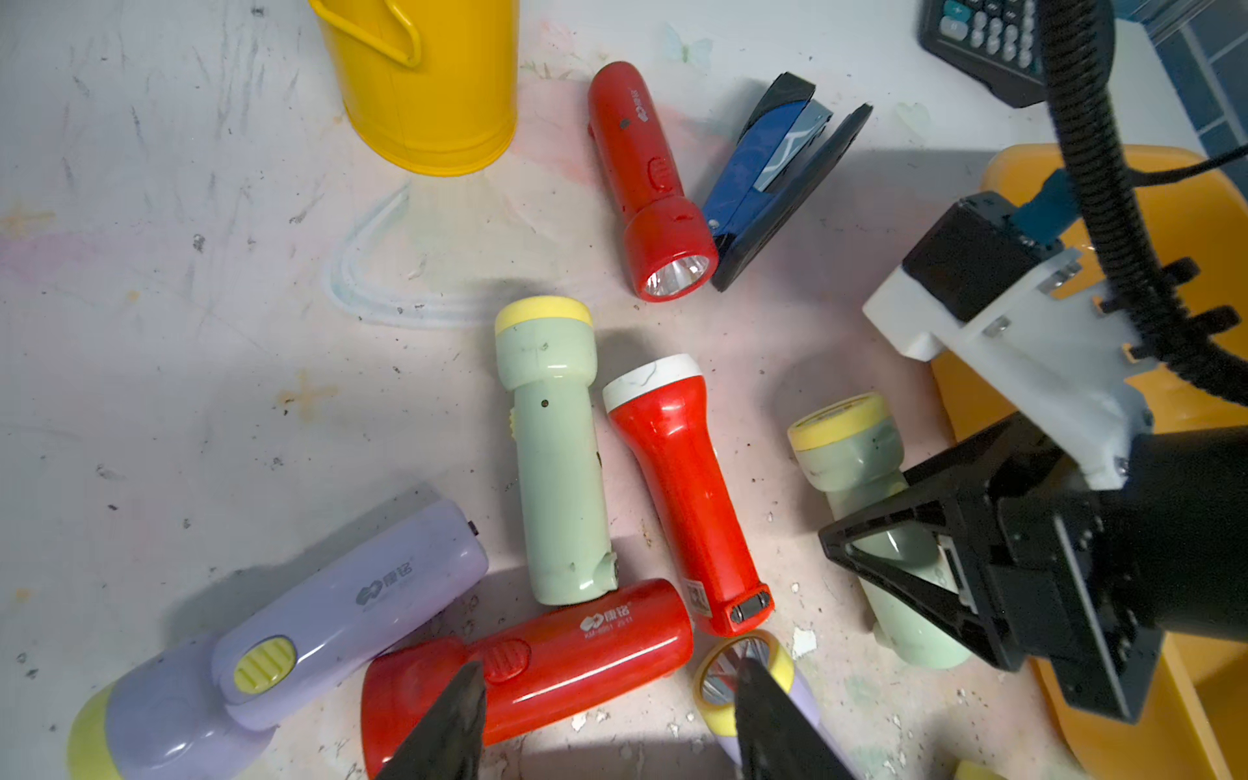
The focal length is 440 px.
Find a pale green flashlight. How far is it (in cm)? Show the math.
Pixel: (543, 329)
Opposite edges: (518, 455), (596, 444)
Size in pixels = √((596 − 518)² + (455 − 444)²) = 79 px
True size ≈ 3.3 cm
Depth = focal length × true size ÷ size in pixels = 440 × 3.3 ÷ 79 = 18.4 cm
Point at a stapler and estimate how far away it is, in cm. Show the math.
Pixel: (756, 199)
Opposite edges: (733, 153), (801, 203)
Size in pixels = √((801 − 733)² + (203 − 153)²) = 84 px
True size ≈ 5.0 cm
Depth = focal length × true size ÷ size in pixels = 440 × 5.0 ÷ 84 = 26.2 cm
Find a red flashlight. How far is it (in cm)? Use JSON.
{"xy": [656, 399], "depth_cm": 19.2}
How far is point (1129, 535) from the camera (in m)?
0.125
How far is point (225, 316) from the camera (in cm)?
19.8
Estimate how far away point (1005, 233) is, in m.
0.136
